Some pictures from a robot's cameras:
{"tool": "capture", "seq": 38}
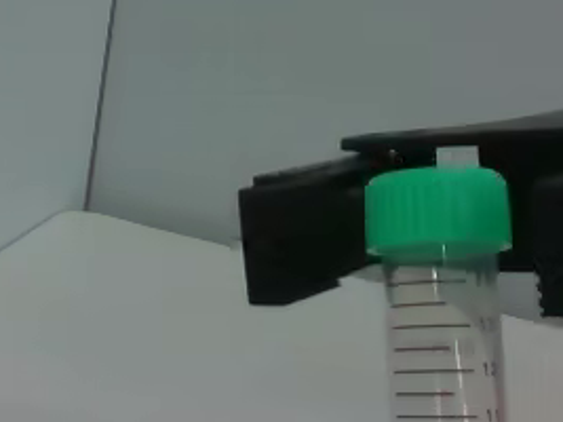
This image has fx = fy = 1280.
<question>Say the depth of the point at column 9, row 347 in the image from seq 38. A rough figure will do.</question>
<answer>roughly 26 inches</answer>
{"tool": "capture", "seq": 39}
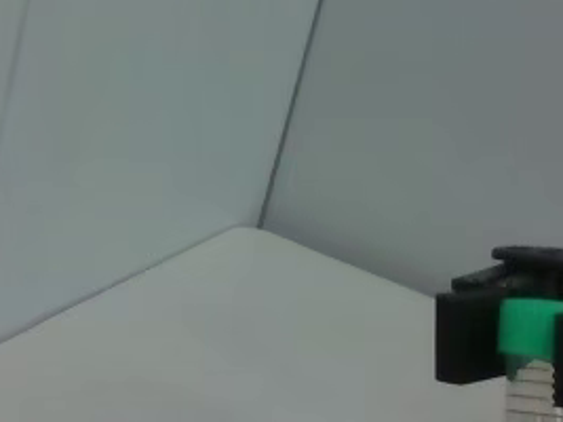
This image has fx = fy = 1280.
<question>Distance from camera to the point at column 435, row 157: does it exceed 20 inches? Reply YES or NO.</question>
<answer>YES</answer>
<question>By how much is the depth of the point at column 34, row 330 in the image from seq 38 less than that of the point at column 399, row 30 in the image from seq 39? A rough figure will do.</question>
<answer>8 inches</answer>
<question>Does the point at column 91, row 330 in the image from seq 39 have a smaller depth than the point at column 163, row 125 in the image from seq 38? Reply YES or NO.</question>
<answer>YES</answer>
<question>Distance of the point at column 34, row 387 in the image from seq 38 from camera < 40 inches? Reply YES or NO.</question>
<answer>YES</answer>
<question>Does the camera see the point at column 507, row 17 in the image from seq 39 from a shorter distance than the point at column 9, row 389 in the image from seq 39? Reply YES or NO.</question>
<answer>NO</answer>
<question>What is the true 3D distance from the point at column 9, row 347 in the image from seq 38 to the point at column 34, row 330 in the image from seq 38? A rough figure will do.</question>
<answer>roughly 1 inch</answer>
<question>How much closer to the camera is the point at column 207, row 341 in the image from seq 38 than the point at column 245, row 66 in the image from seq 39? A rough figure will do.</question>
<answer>4 inches</answer>
